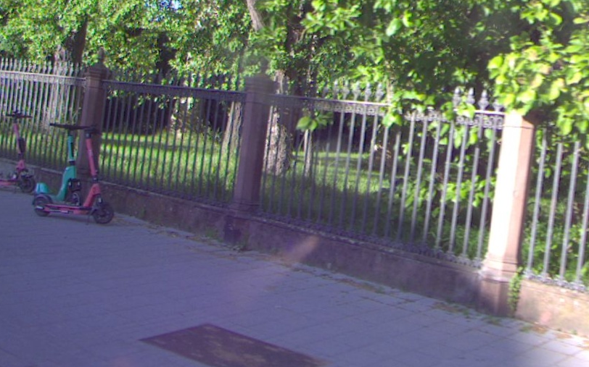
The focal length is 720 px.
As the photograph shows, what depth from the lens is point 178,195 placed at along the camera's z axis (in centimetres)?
1018

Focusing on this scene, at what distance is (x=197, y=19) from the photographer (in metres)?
35.7

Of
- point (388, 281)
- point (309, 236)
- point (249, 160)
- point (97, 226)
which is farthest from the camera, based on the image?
point (97, 226)

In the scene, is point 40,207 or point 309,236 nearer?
point 309,236

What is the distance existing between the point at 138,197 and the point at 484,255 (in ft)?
17.9

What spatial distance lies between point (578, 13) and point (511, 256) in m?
2.24

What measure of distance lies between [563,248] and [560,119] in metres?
1.72

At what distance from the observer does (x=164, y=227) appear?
397 inches

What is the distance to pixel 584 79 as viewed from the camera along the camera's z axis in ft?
19.2

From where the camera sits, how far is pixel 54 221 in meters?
9.87

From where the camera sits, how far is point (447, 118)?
275 inches

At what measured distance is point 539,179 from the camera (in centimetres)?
673

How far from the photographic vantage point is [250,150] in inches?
355

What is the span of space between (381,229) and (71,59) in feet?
43.5

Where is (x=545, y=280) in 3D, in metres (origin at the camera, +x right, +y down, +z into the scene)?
(2.28, 0.86, 6.27)

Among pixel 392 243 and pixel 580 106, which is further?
pixel 392 243

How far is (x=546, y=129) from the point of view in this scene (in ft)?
23.2

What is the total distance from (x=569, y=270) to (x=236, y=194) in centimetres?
418

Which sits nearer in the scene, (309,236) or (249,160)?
(309,236)

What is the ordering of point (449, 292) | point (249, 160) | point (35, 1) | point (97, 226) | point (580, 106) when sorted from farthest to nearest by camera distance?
1. point (35, 1)
2. point (97, 226)
3. point (249, 160)
4. point (449, 292)
5. point (580, 106)

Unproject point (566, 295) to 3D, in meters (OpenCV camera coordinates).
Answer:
(2.40, 0.97, 6.07)

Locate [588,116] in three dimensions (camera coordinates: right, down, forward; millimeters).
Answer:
(2410, -530, 5570)

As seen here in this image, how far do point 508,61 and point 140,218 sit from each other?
20.3 ft
